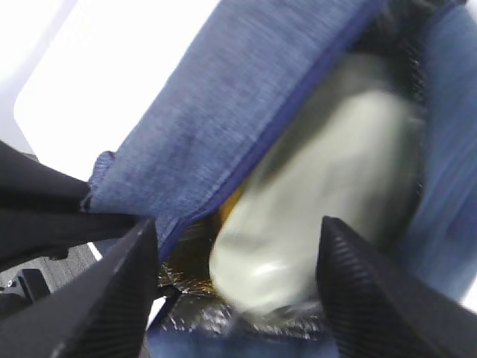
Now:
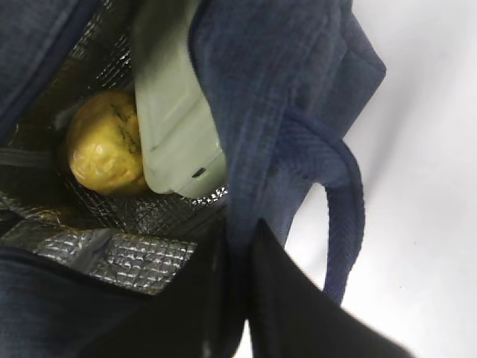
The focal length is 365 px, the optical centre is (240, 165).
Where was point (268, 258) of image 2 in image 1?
on the gripper
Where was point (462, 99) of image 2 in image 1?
out of view
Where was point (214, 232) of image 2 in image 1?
on the gripper
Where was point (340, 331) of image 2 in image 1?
on the gripper
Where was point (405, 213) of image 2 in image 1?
out of view
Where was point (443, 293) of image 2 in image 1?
out of view
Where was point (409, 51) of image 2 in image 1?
out of view
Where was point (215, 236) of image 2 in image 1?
on the gripper
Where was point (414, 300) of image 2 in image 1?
out of view
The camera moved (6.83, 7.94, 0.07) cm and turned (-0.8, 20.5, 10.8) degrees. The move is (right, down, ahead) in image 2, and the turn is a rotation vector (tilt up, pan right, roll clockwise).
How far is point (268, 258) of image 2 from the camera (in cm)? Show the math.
Match in image 1: it moves with the camera, so can't triangulate
Depth by eye ≈ 9.1 cm
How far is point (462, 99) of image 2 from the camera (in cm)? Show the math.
Match in image 1: out of view, so can't triangulate
Depth by eye ≈ 25.7 cm
